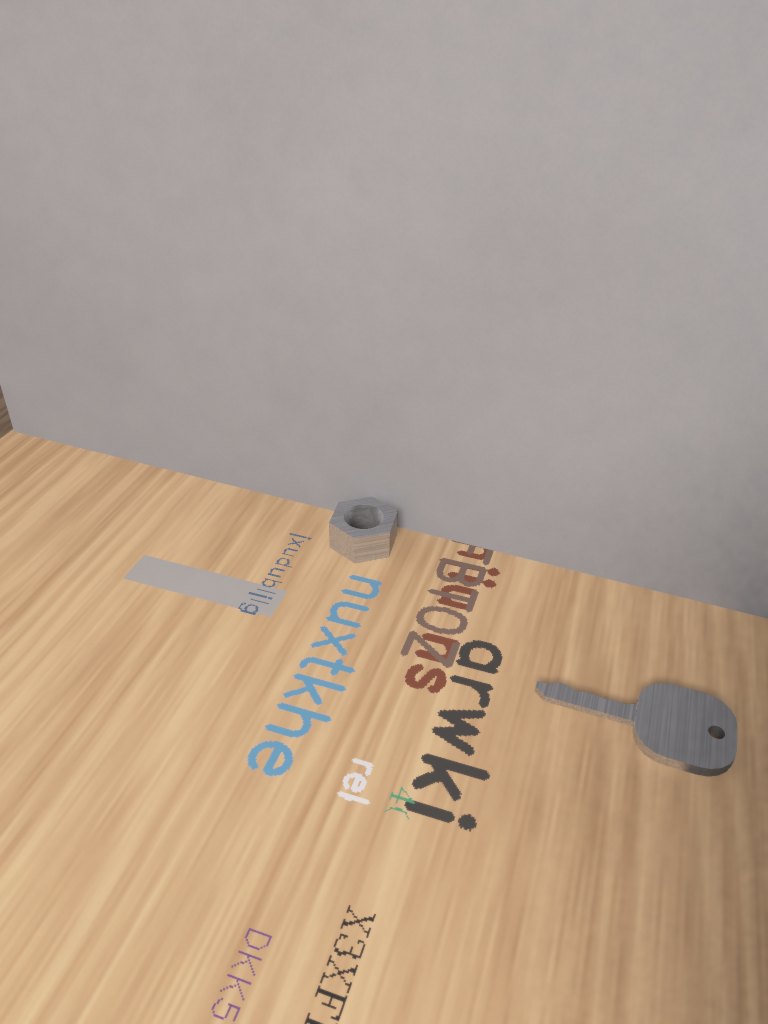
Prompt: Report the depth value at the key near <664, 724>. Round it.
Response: 8 inches.

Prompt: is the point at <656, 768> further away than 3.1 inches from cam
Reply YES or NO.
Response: YES.

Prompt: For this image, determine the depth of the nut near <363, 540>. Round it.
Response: 10 inches.

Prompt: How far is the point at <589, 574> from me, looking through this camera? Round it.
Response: 10 inches.

